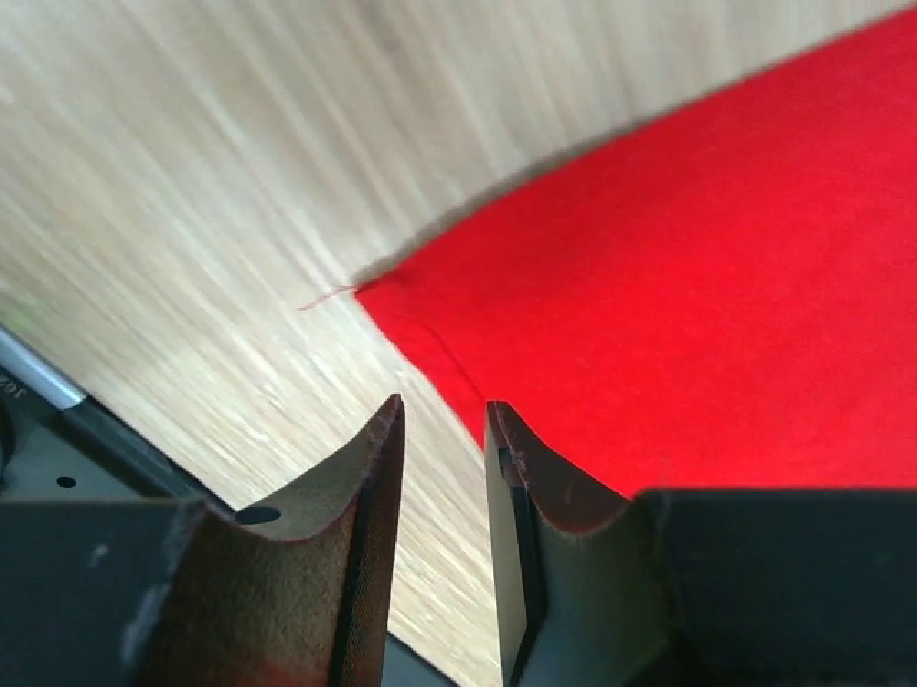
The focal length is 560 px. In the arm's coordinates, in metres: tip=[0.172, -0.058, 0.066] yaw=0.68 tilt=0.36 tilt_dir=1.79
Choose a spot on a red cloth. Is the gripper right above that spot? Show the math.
Red cloth: at (689, 304)
Where the gripper would land: (419, 308)
Offset right in the picture ≈ 0.104 m
Offset up in the picture ≈ -0.005 m
Picture right, in the arm's axes = (cos(yaw), sin(yaw)) = (cos(0.68), sin(0.68)) = (0.778, 0.629)
Picture up, in the arm's axes = (-sin(yaw), cos(yaw)) = (-0.629, 0.778)
Move = offset right × picture right + offset up × picture up = 0.104 × (0.778, 0.629) + (-0.005) × (-0.629, 0.778) = (0.084, 0.062) m
New position = tip + move = (0.172, -0.058) + (0.084, 0.062) = (0.256, 0.004) m
Distance to move = √(0.084² + 0.062²) = 0.104 m
Lined up (within 0.02 m)? 0.104 ≥ 0.02, so no
